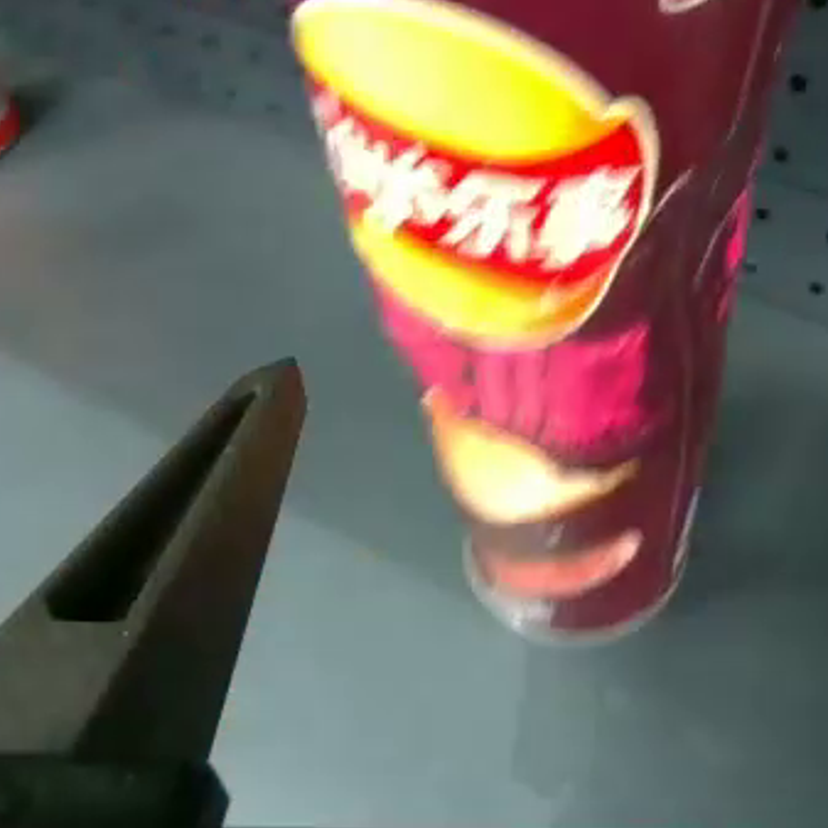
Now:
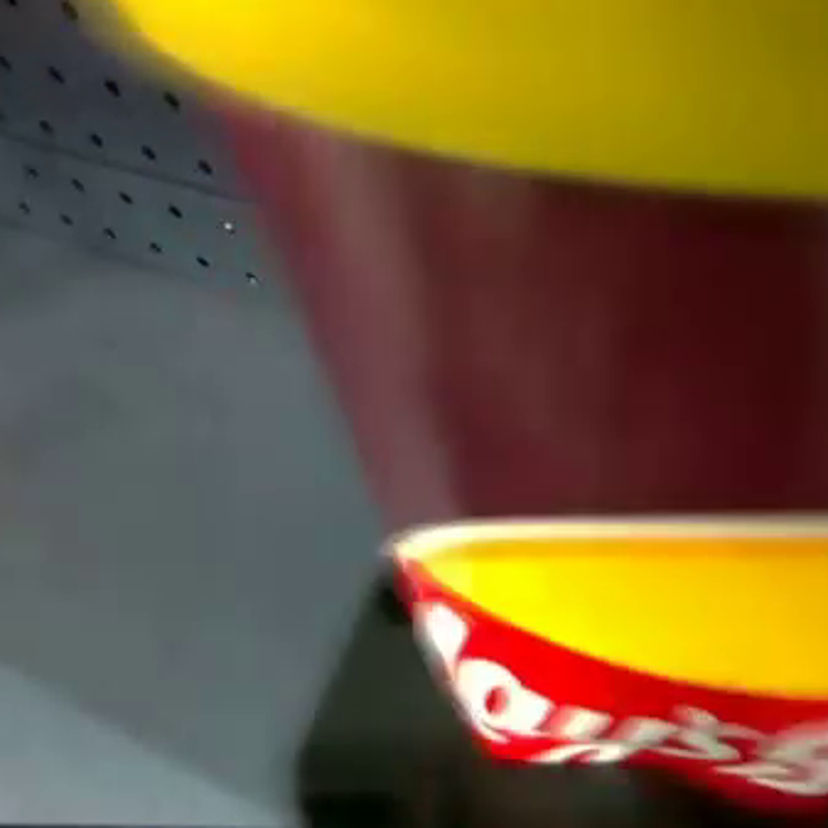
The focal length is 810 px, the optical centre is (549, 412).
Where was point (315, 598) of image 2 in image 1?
[353, 378]
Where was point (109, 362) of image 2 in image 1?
[185, 188]
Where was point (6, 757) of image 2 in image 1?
[98, 470]
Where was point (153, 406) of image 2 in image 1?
[222, 226]
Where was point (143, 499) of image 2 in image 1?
[212, 295]
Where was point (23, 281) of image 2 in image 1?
[112, 119]
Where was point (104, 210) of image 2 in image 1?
[189, 54]
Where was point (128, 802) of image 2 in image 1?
hidden
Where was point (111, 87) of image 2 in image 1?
out of view
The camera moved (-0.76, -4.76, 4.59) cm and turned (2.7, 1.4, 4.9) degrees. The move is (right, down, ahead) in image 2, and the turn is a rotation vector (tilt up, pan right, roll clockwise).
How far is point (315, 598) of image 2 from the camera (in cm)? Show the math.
Same point in image 1: (353, 378)
Lens distortion: small
Corrected for the turn = (353, 378) rotated by (-2.7, -1.4, -4.9) degrees = (331, 434)
Shift in y = 434 − 598 = -164 px
Pixels from centre = 434 − 412 = 22 px
Depth = (focal length × move down − pixels from centre × move ahead) ÷ shift = (810 × (-4.76) − 22 × 4.59) ÷ (-164) = (-3855.6 − 100.98) ÷ (-164) = -3956.58 ÷ (-164) = 24.1 cm
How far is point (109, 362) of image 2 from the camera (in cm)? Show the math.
Same point in image 1: (185, 188)
Lens distortion: small
Corrected for the turn = (185, 188) rotated by (-2.7, -1.4, -4.9) degrees = (149, 259)
Shift in y = 259 − 362 = -103 px
Pixels from centre = 259 − 412 = -153 px
Depth = (focal length × move down − pixels from centre × move ahead) ÷ shift = (810 × (-4.76) − (-153) × 4.59) ÷ (-103) = (-3855.6 − (-702.27)) ÷ (-103) = -3153.33 ÷ (-103) = 30.6 cm
